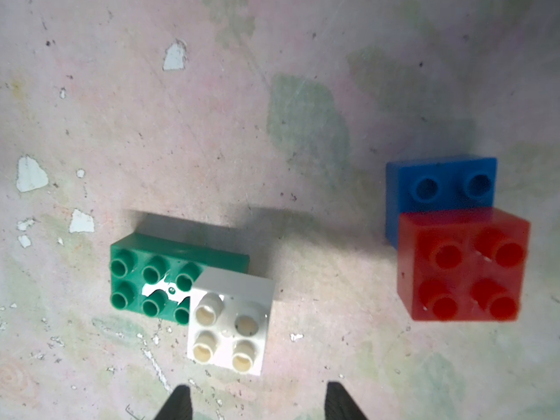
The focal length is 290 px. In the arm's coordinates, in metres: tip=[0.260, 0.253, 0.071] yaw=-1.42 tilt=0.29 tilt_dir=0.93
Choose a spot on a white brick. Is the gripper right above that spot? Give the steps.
White brick: pixel (230, 320)
Going straight down, the gripper lands at: (259, 358)
Error right in the picture ≈ -0.011 m
Error up in the picture ≈ 0.013 m
Picture right, in the arm's axes = (cos(yaw), sin(yaw)) = (cos(-1.42), sin(-1.42)) = (0.150, -0.989)
Picture up, in the arm's axes = (-sin(yaw), cos(yaw)) = (0.989, 0.150)
Move = error right × picture right + error up × picture up = -0.011 × (0.150, -0.989) + 0.013 × (0.989, 0.150) = (0.011, 0.013) m
Goal = tip + move = (0.260, 0.253) + (0.011, 0.013) = (0.271, 0.266) m
Length of the move = √(0.011² + 0.013²) = 0.017 m
Lined up (within 0.02 m)? 0.017 < 0.02, so yes
